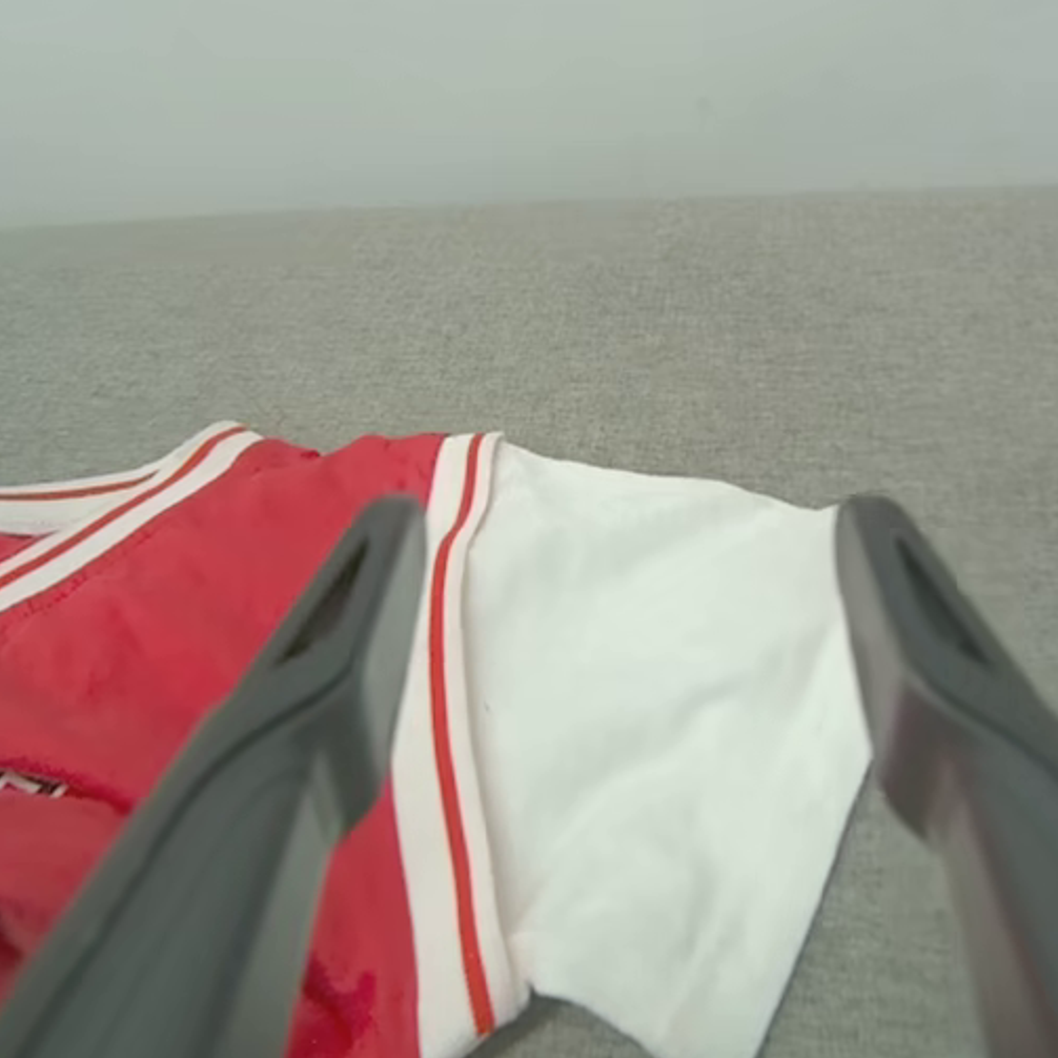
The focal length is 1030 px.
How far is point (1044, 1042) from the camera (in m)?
0.061
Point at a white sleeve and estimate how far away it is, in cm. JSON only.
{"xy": [653, 617], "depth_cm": 24.6}
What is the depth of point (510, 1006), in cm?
18.6
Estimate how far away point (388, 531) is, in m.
0.100
